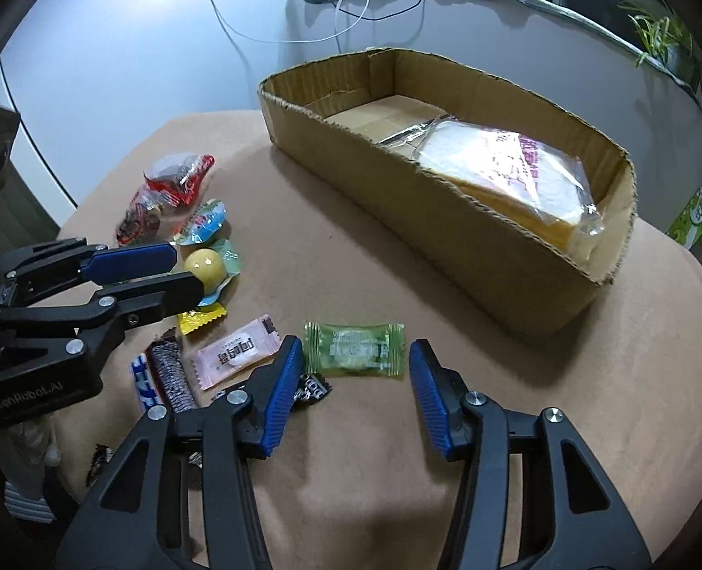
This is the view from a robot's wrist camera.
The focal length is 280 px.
Estimate how far from the lens the green candy packet near x=355, y=349 is. I need it in inches. Answer in a sentence.
The green candy packet near x=355, y=349 has a depth from the camera of 5.0 in.
From where the camera stands, is the point at x=528, y=262 or the point at x=310, y=140 closer? Answer in a sentence.
Weighing the point at x=528, y=262 against the point at x=310, y=140 for camera distance, the nearer is the point at x=528, y=262.
How far from the green candy packet near x=355, y=349 is the point at x=498, y=86 (inches)? Answer in a sentence.
The Euclidean distance from the point at x=498, y=86 to the green candy packet near x=355, y=349 measures 9.4 in.
Of the point at x=369, y=60 and the point at x=565, y=350, which sits deeper in the scene? Answer in a sentence.
Given the point at x=369, y=60 and the point at x=565, y=350, the farther one from the lens is the point at x=369, y=60.
What's the distance to the point at x=426, y=353 from the camera position (inches)? Tell me briefly.
The camera depth at the point at x=426, y=353 is 4.1 in.
is the camera less than 6 in away from the point at x=356, y=469
yes
